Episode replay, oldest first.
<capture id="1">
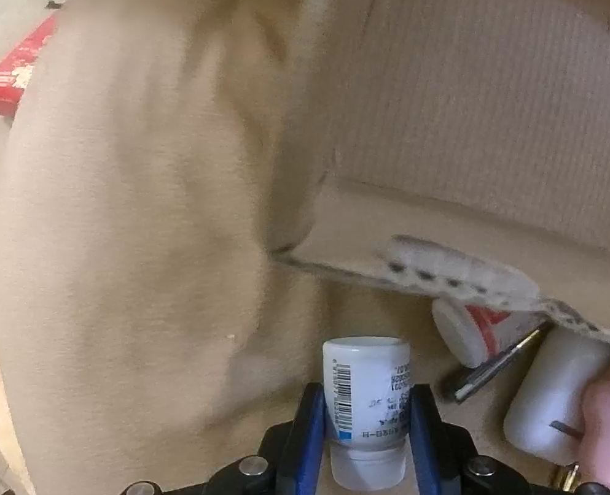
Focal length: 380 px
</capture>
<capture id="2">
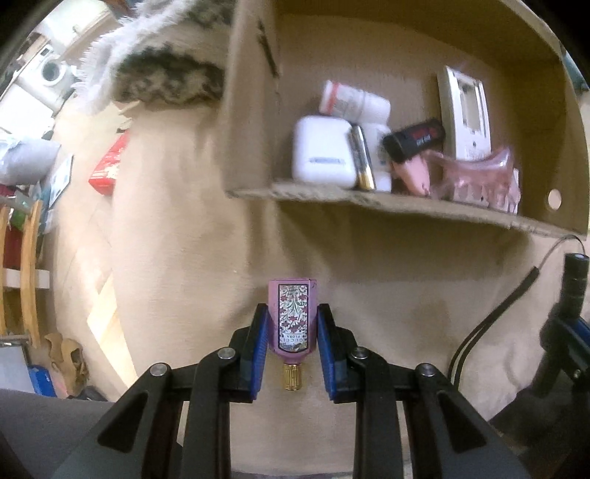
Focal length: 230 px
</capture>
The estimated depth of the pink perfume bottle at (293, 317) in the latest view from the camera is 4.5 in.
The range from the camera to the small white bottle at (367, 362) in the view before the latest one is 3.7 in.
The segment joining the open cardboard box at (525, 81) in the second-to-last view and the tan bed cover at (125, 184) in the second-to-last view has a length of 6.1 in.
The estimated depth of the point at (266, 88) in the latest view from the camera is 4.7 in.
